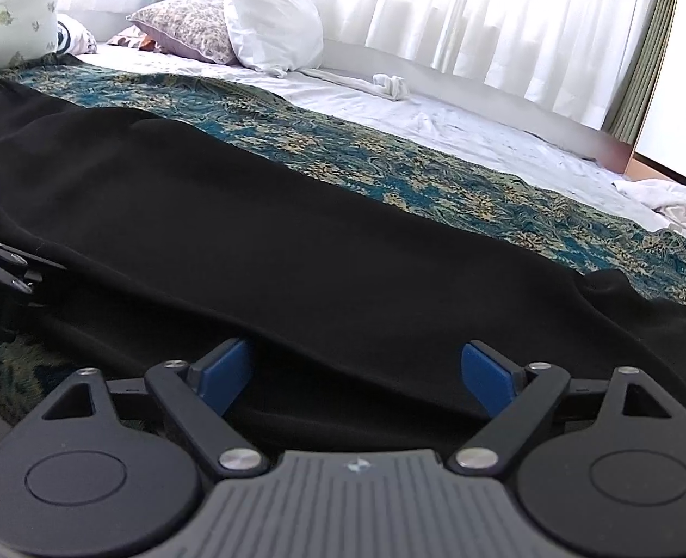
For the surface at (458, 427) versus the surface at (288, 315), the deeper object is the surface at (288, 315).
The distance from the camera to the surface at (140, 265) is 17.5 centimeters.
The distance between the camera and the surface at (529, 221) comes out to 44.3 centimeters.
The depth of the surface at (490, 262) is 24.4 centimeters.
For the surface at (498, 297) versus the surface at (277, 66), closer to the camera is the surface at (498, 297).
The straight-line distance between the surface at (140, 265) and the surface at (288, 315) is 7.5 centimeters.
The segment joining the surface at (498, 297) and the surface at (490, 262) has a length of 3.3 centimeters.
